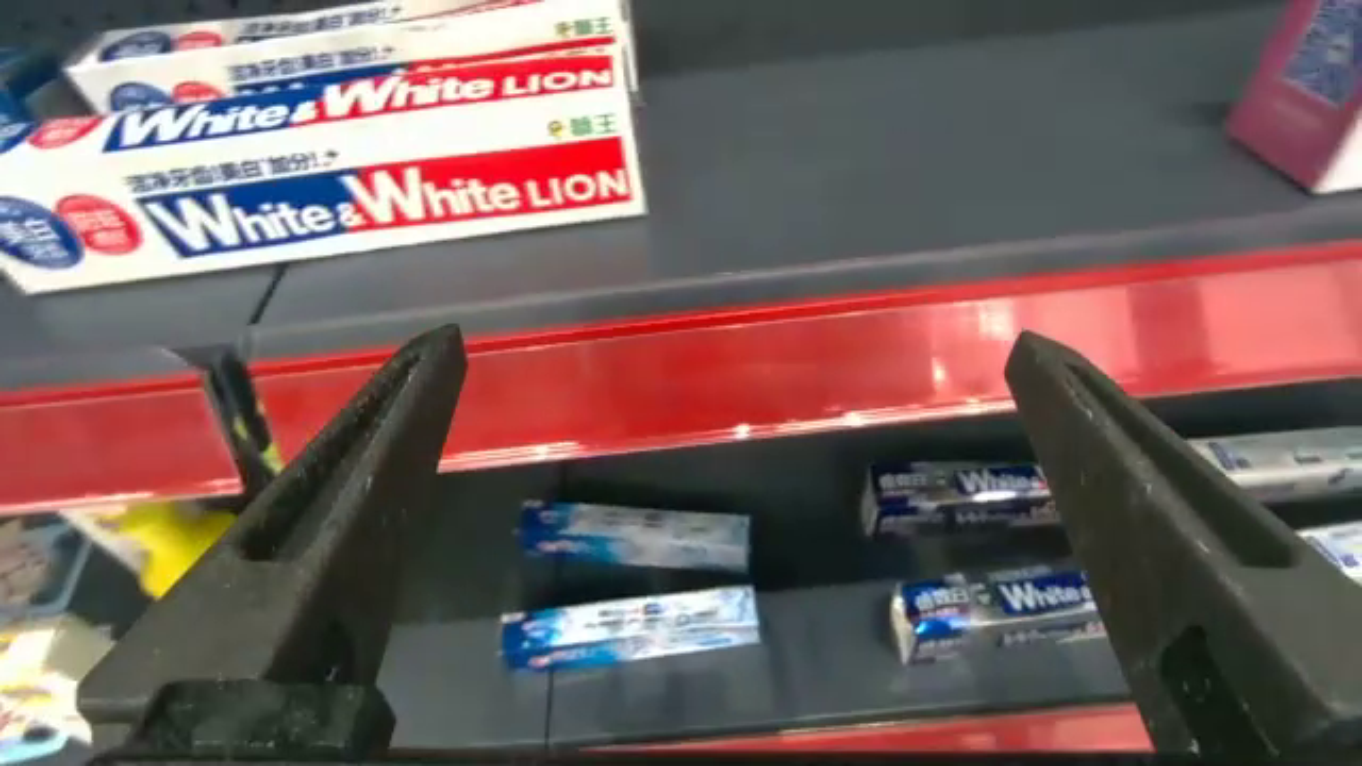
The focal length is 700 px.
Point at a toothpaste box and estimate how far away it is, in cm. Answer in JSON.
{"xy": [247, 179], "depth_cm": 20.7}
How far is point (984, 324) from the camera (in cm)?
18.9
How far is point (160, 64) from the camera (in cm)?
24.7
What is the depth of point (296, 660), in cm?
7.1
